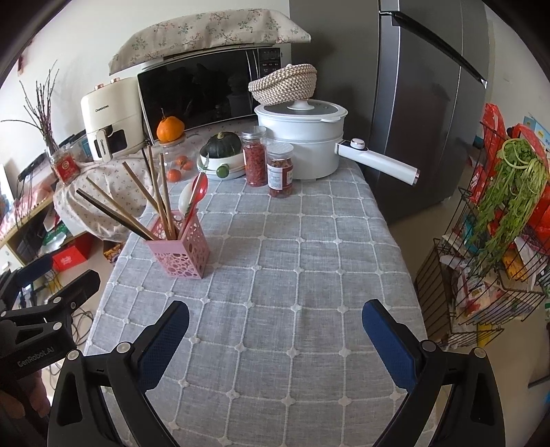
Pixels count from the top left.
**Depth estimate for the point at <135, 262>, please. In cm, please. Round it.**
roughly 37 centimetres

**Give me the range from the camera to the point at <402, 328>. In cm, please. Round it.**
roughly 8 centimetres

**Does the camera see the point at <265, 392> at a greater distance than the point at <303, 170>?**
no

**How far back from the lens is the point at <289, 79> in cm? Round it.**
roughly 37 centimetres

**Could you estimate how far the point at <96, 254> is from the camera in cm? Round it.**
roughly 79 centimetres

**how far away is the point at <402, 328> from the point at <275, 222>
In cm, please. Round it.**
roughly 37 centimetres

